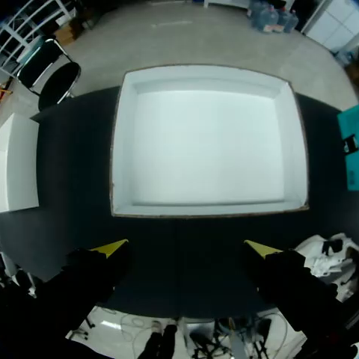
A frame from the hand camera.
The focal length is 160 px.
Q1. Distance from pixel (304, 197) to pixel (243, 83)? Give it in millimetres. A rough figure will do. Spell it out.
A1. two hundred eighty-nine millimetres

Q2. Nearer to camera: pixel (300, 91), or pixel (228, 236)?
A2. pixel (228, 236)

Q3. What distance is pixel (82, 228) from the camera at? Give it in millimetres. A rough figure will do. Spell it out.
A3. three hundred sixty millimetres

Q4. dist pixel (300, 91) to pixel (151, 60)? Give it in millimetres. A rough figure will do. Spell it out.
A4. eight hundred six millimetres

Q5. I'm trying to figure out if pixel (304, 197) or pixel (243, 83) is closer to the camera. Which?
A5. pixel (304, 197)

